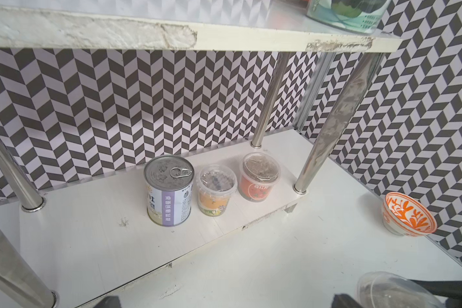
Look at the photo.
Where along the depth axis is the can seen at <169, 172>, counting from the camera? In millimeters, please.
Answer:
332 millimeters
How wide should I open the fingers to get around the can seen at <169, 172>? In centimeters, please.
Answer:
6.4 centimeters
